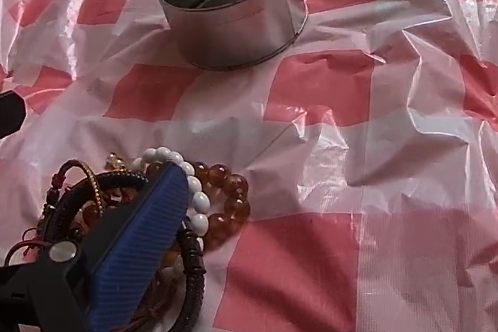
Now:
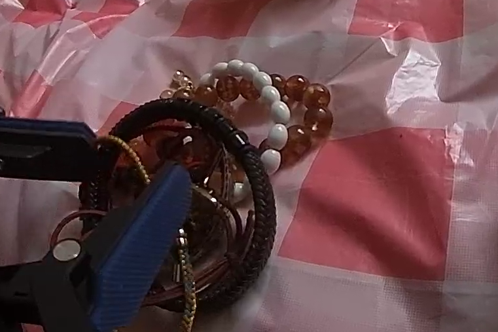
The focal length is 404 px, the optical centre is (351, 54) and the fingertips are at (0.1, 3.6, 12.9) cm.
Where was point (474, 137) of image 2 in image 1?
[377, 220]
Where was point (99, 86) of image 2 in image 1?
[40, 167]
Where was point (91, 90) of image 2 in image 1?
[33, 171]
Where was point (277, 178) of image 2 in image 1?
[204, 257]
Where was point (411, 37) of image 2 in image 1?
[321, 122]
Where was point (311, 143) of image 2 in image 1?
[231, 229]
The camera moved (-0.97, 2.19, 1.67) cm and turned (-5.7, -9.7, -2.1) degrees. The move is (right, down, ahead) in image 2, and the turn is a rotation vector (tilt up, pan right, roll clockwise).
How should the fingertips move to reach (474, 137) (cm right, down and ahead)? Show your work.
In image 1: (377, 220)
Lens distortion: too large to triangulate
Estimated depth ≈ 13.5 cm
Right of the camera ≈ 4.3 cm
Down from the camera ≈ 2.9 cm
Offset = (right, down, depth) - fingertips = (4.3, 2.9, 13.5) - (0.1, 3.6, 12.9) = (4.2, -0.7, 0.6) cm
Would the fingertips close on that exact spot? maybe
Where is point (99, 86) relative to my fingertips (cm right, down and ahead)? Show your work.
In image 1: (40, 167)
Lens distortion: too large to triangulate
Estimated depth ≈ 19.2 cm
Right of the camera ≈ -14.0 cm
Down from the camera ≈ 1.8 cm
Offset = (right, down, depth) - fingertips = (-14.0, 1.8, 19.2) - (0.1, 3.6, 12.9) = (-14.1, -1.8, 6.3) cm
Would the fingertips close on that exact spot? no
